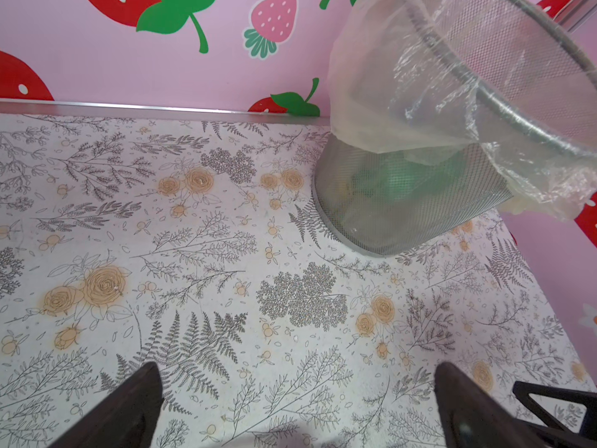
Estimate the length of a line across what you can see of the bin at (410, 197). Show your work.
Actual size ≈ 25.9 cm
Opposite edges: (331, 53), (578, 213)
Size in the image = √((578 − 331)² + (213 − 53)²) = 294 px
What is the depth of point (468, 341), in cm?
43.5
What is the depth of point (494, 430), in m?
0.066
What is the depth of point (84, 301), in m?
0.305
